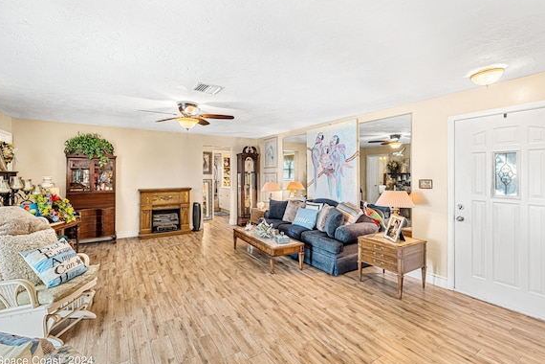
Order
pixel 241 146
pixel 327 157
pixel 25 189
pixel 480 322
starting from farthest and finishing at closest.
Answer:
pixel 241 146 > pixel 327 157 > pixel 25 189 > pixel 480 322

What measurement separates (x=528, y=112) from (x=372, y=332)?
2780 mm

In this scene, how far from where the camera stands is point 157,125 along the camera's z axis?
5.43 m

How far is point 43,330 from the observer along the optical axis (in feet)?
6.88

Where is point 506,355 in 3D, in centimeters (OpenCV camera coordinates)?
(188, 140, 222)

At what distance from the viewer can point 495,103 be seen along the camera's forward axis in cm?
304

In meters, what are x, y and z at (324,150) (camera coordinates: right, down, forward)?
(1.03, -0.63, 5.25)

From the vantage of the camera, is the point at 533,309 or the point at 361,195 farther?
the point at 361,195

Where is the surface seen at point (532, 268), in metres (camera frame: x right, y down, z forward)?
(2.70, 0.90, 2.85)

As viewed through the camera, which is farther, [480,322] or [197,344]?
[480,322]

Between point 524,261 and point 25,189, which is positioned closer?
point 524,261

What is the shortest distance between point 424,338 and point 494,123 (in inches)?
97.2

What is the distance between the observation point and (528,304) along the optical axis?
287 cm

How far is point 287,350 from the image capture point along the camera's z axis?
7.28ft

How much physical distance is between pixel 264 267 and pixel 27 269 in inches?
109

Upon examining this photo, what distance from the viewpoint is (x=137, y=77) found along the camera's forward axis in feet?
8.93

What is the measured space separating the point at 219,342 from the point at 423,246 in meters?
2.72

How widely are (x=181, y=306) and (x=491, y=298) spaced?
3527mm

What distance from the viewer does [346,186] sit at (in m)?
4.78

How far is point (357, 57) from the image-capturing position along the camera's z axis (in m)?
2.36

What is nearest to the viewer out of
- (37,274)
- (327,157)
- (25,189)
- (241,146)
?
(37,274)

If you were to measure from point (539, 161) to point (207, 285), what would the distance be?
3982 mm

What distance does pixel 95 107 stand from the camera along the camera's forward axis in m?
3.96
